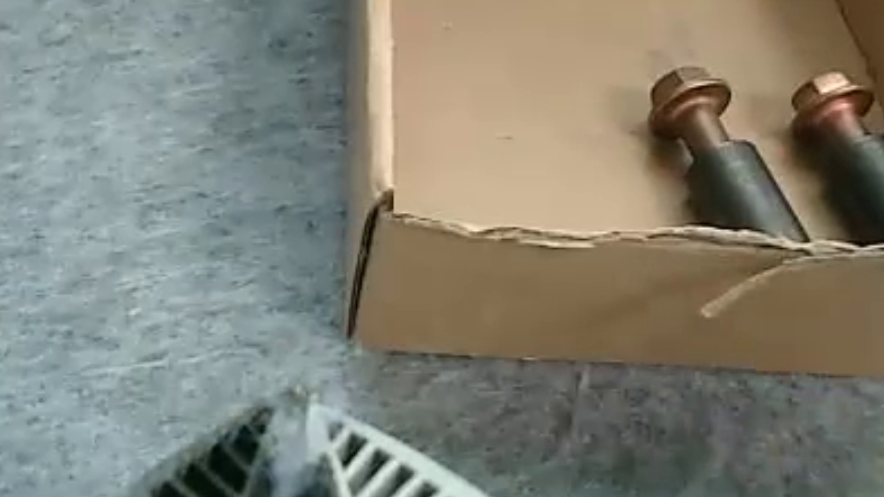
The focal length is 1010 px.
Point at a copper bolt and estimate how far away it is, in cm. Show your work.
Position in the image: (687, 95)
Edges: (689, 66), (689, 147)
Span in the image = 147 − 66 = 81 px
Physical span ≈ 2.0 cm
Depth = focal length × physical span / span in the image = 1010 × 2.0 / 81 = 24.9 cm
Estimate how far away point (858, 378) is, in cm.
22.7
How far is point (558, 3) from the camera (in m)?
0.289
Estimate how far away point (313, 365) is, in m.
0.215
